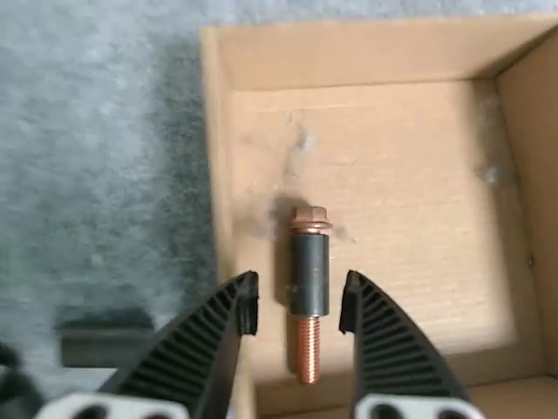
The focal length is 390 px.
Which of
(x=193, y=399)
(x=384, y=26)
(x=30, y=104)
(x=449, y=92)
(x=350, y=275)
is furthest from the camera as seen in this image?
(x=449, y=92)

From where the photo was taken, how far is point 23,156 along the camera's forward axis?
0.175m

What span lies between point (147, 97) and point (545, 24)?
0.585 feet

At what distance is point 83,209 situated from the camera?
0.573 feet

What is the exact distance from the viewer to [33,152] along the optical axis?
0.176 metres

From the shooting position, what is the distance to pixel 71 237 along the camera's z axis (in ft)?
0.566

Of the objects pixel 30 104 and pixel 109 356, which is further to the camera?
pixel 30 104

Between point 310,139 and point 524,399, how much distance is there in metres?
0.147

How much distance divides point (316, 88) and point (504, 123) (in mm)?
99

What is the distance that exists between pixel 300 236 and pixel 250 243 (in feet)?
0.082

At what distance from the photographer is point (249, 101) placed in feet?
0.619

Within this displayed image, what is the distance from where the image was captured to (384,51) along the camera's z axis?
0.171 meters

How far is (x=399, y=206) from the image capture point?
0.625 feet

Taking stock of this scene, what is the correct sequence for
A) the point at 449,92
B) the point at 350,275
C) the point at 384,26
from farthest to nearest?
the point at 449,92
the point at 384,26
the point at 350,275

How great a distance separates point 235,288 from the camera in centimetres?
11.3

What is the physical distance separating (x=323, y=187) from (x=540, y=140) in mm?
103

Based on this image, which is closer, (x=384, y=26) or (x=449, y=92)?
(x=384, y=26)

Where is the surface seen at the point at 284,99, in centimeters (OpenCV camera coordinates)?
(-0.2, -5.3, 19.1)

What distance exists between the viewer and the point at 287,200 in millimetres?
184

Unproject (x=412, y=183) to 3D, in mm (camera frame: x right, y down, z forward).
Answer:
(61, -13, 193)

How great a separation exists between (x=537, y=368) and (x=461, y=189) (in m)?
0.091

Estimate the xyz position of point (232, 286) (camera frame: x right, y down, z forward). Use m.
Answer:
(-0.016, 0.022, 0.114)
